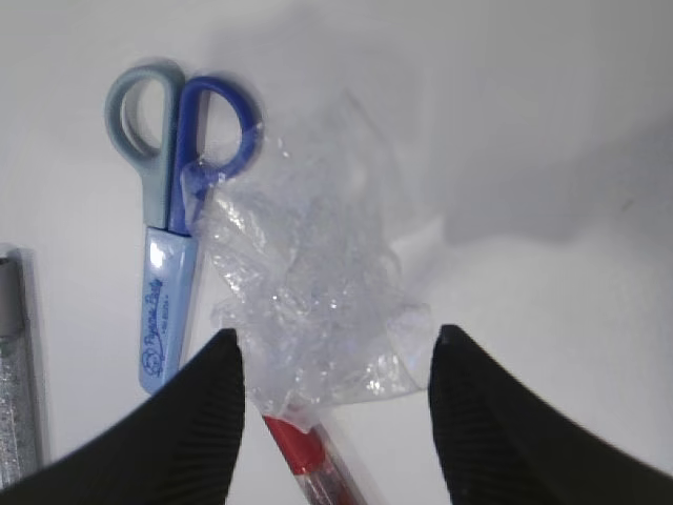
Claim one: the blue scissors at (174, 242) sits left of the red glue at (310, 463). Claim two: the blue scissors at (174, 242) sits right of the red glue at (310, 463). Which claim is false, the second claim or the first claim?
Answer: the second claim
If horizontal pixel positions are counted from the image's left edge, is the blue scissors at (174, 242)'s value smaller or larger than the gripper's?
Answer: smaller
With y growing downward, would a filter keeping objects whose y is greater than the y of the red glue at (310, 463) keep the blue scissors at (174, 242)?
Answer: no
